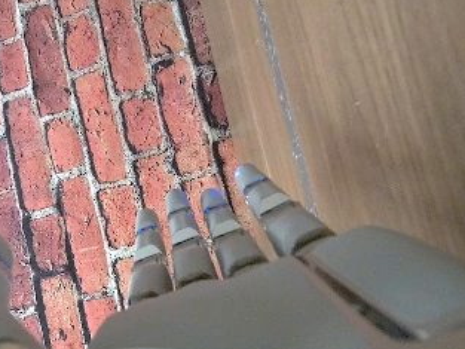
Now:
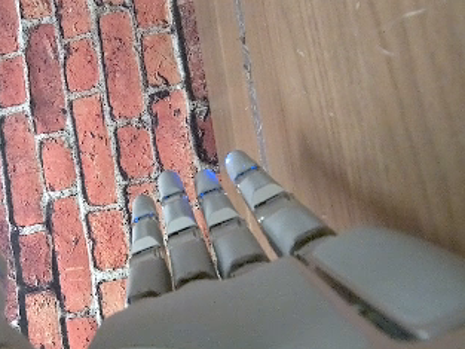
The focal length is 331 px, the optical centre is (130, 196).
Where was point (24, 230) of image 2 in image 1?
[35, 215]
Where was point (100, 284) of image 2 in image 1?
[116, 262]
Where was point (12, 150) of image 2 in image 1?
[18, 135]
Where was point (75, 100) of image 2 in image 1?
[77, 78]
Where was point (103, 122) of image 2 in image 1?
[107, 97]
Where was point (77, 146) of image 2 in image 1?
[83, 124]
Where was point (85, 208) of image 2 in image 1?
[95, 186]
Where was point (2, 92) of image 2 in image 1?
[4, 78]
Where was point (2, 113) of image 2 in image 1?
[5, 99]
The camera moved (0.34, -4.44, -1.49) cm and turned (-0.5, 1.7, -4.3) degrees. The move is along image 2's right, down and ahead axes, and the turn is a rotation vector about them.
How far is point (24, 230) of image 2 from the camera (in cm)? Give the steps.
In image 1: (35, 215)
Lens distortion: small
Without the rotation = (35, 215) rotated by (0.5, -1.7, 4.3) degrees = (23, 205)
Disparity in y = 205 - 230 = -25 px
Pixels from centre = 205 - 196 = 9 px
Depth = (focal length * move down - pixels from centre * move ahead) / disparity = (331 * (-4.44) - 9 * (-1.49)) / (-25) = (-1469.64 - (-13.41)) / (-25) = -1456.23 / (-25) = 58.2 cm
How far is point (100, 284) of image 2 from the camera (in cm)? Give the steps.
In image 1: (116, 262)
Lens distortion: small, but non-square pixels can throw off triangulation
Depth: about 56.4 cm
